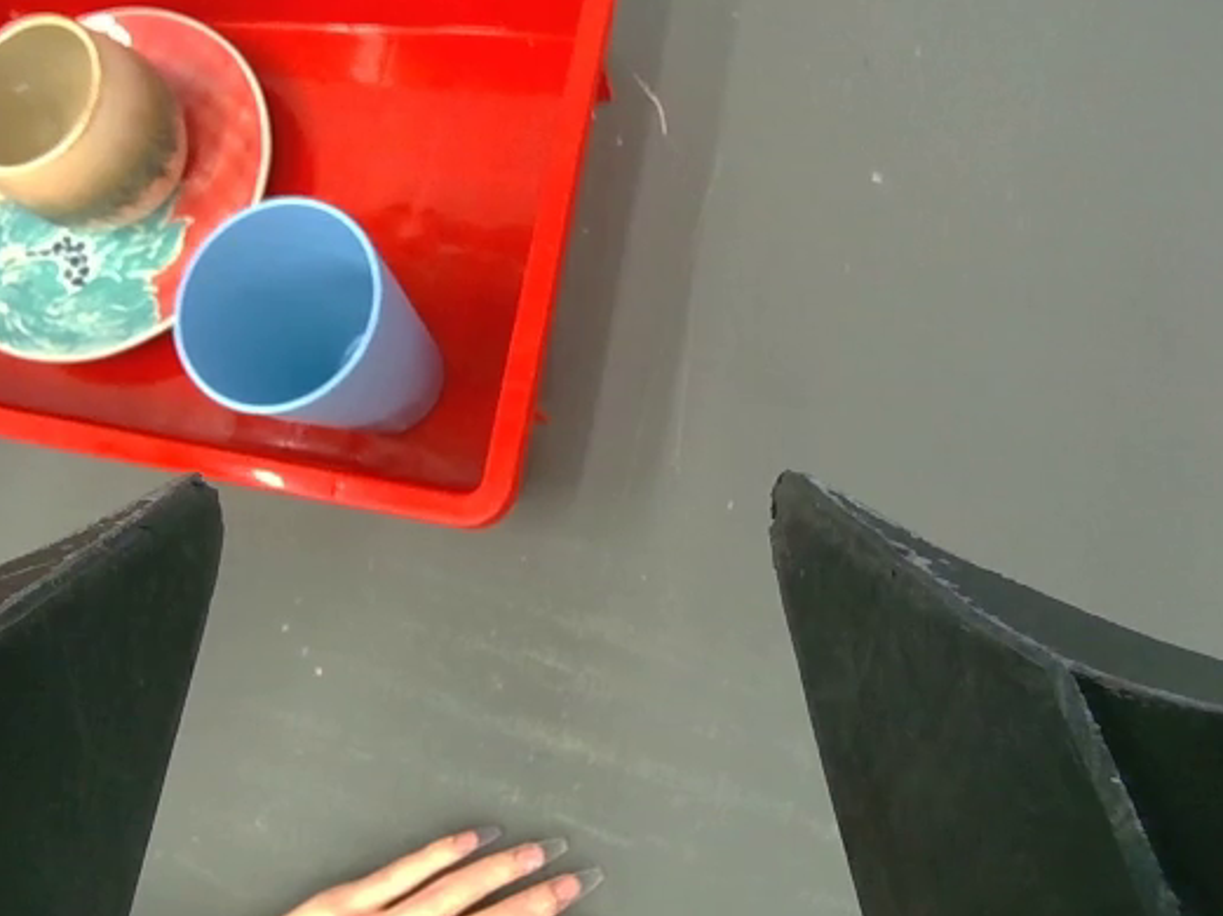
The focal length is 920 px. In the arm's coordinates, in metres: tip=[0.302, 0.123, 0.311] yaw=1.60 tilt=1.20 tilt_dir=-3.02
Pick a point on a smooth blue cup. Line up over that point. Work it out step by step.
Smooth blue cup: pixel (296, 325)
Where the gripper would land: (647, 603)
Offset right in the picture ~ -0.153 m
Offset up in the picture ~ 0.125 m
Picture right, in the arm's axes = (cos(yaw), sin(yaw)) = (cos(1.60), sin(1.60)) = (-0.029, 1.000)
Picture up, in the arm's axes = (-sin(yaw), cos(yaw)) = (-1.000, -0.029)
Move = offset right * picture right + offset up * picture up = -0.153 * (-0.029, 1.000) + 0.125 * (-1.000, -0.029) = (-0.121, -0.157) m
New position = tip + move = (0.302, 0.123) + (-0.121, -0.157) = (0.181, -0.034) m
Length of the move = sqrt((-0.121)**2 + (-0.157)**2) = 0.198 m
Lined up before the move (within 0.02 m)? 0.198 >= 0.02, so no
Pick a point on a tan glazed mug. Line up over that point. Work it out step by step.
Tan glazed mug: pixel (99, 102)
Where the gripper would land: (647, 603)
Offset right in the picture ~ -0.242 m
Offset up in the picture ~ 0.229 m
Picture right, in the arm's axes = (cos(yaw), sin(yaw)) = (cos(1.60), sin(1.60)) = (-0.029, 1.000)
Picture up, in the arm's axes = (-sin(yaw), cos(yaw)) = (-1.000, -0.029)
Move = offset right * picture right + offset up * picture up = -0.242 * (-0.029, 1.000) + 0.229 * (-1.000, -0.029) = (-0.222, -0.249) m
New position = tip + move = (0.302, 0.123) + (-0.222, -0.249) = (0.080, -0.126) m
Length of the move = sqrt((-0.222)**2 + (-0.249)**2) = 0.334 m
Lined up before the move (within 0.02 m)? 0.334 >= 0.02, so no
